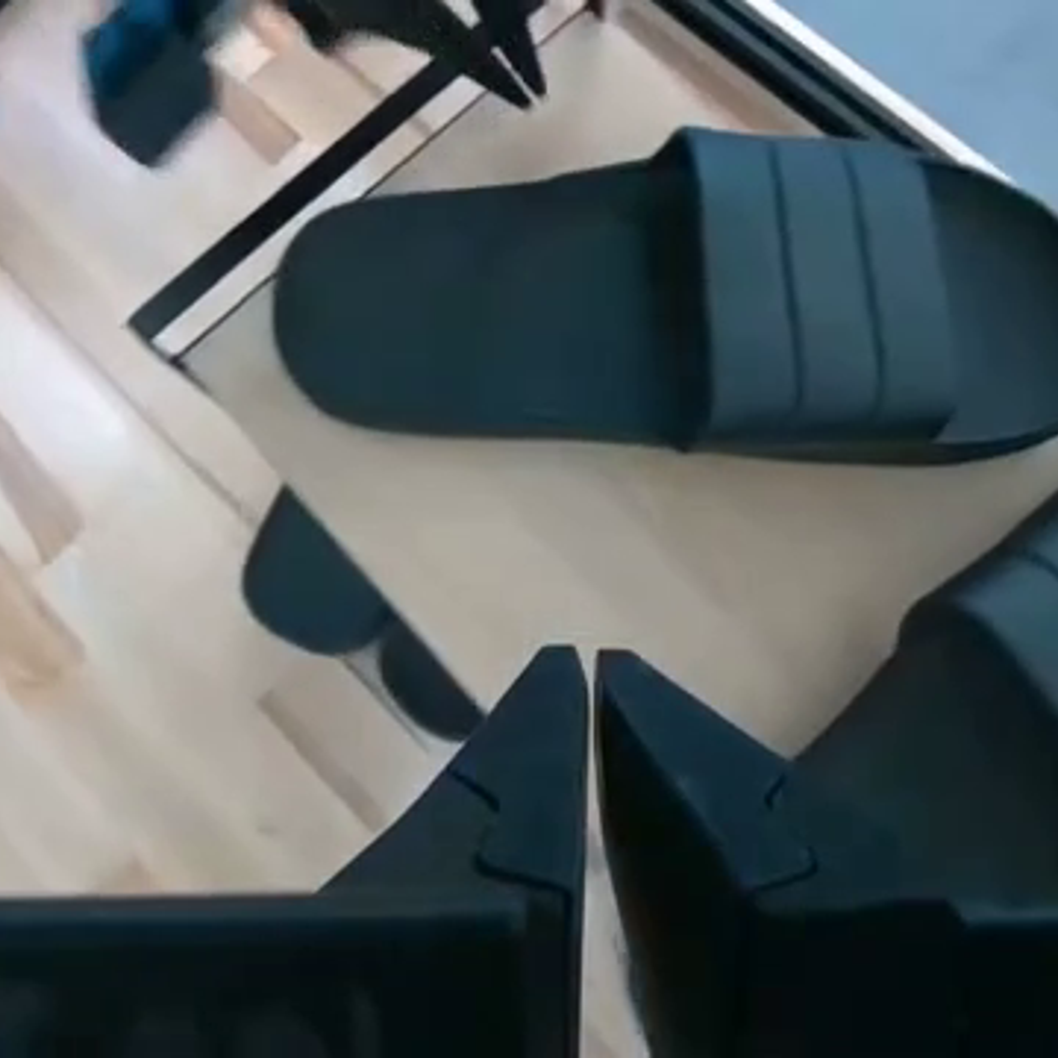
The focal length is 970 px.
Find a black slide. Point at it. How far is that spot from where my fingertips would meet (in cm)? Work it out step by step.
Where the fingertips would meet: pixel (611, 692), depth ~ 10.9 cm
Black slide: pixel (762, 295), depth ~ 26.0 cm
Forward = object depth - fingertip depth = 26.0 - 10.9 = 15.1 cm
Right of the fingertips ~ 5.6 cm
Down from the fingertips ~ -8.1 cm
Total distance = sqrt(forward**2 + right**2 + down**2) = sqrt(15.1**2 + 5.6**2 + (-8.1)**2) = 18.0 cm
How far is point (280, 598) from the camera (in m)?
0.44
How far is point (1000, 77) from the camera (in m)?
1.47
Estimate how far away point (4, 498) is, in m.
0.50
